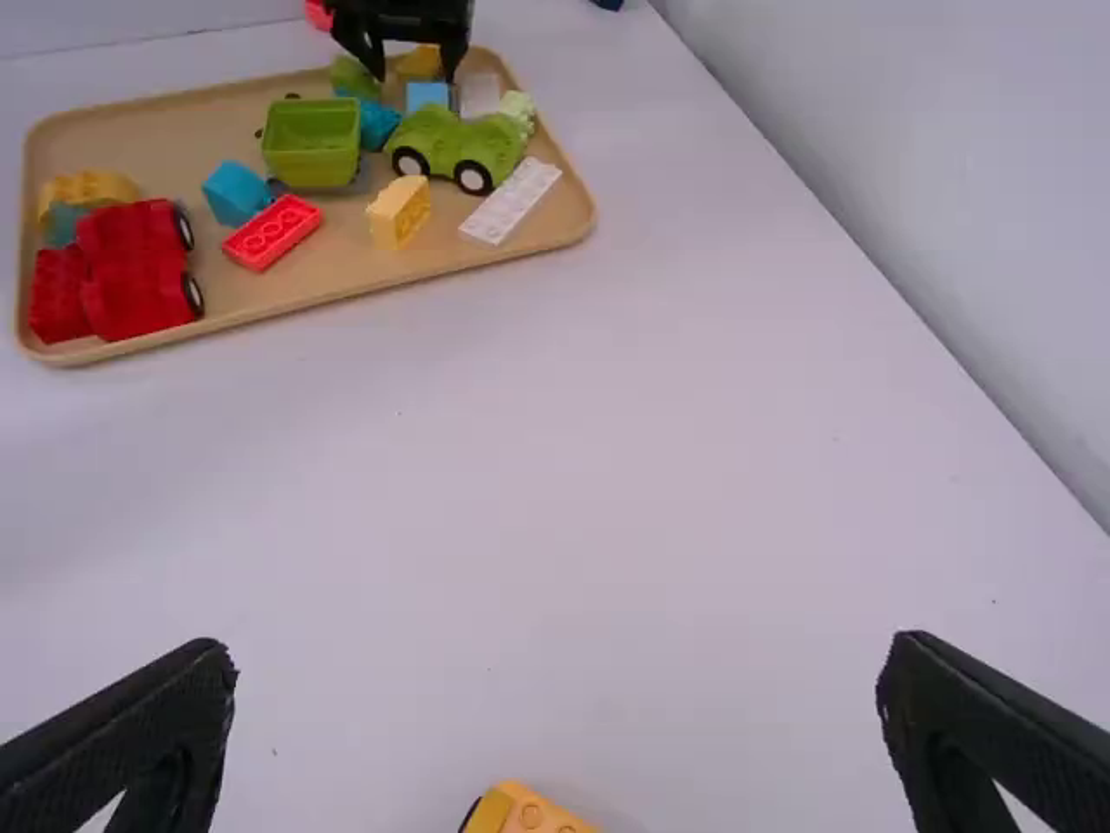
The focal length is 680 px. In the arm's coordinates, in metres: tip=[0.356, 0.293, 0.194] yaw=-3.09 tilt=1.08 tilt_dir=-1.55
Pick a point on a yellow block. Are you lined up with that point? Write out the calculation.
Yellow block: at (399, 209)
Where the gripper would land if it went straight down: below the picture
Offset right in the picture ≈ -0.096 m
Offset up in the picture ≈ 0.351 m
Picture right, in the arm's axes = (cos(yaw), sin(yaw)) = (cos(-3.09), sin(-3.09)) = (-0.999, -0.052)
Picture up, in the arm's axes = (-sin(yaw), cos(yaw)) = (0.052, -0.999)
Move = offset right · picture right + offset up · picture up = -0.096 · (-0.999, -0.052) + 0.351 · (0.052, -0.999) = (0.114, -0.346) m
Target = tip + move = (0.356, 0.293) + (0.114, -0.346) = (0.470, -0.053) m
Length of the move = √(0.114² + (-0.346)²) = 0.364 m
Lined up (within 0.02 m)? 0.364 ≥ 0.02, so no
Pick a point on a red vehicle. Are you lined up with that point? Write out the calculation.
Red vehicle: at (136, 287)
Where the gripper would land if it went straight down: below the picture
Offset right in the picture ≈ -0.244 m
Offset up in the picture ≈ 0.276 m
Picture right, in the arm's axes = (cos(yaw), sin(yaw)) = (cos(-3.09), sin(-3.09)) = (-0.999, -0.052)
Picture up, in the arm's axes = (-sin(yaw), cos(yaw)) = (0.052, -0.999)
Move = offset right · picture right + offset up · picture up = -0.244 · (-0.999, -0.052) + 0.276 · (0.052, -0.999) = (0.258, -0.263) m
Target = tip + move = (0.356, 0.293) + (0.258, -0.263) = (0.614, 0.030) m
Length of the move = √(0.258² + (-0.263)²) = 0.368 m
Lined up (within 0.02 m)? 0.368 ≥ 0.02, so no
